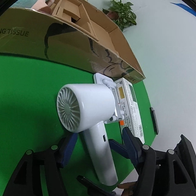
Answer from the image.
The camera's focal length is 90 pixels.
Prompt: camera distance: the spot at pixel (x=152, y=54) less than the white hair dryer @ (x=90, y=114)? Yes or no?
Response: no

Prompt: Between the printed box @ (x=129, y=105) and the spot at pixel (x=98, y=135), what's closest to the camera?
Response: the spot at pixel (x=98, y=135)

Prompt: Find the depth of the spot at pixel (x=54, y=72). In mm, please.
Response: about 133 millimeters

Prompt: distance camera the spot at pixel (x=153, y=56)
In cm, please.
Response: about 62.1 centimeters

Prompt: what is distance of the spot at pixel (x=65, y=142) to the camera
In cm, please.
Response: about 8.2 centimeters

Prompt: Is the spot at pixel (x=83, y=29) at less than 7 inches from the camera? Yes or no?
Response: yes

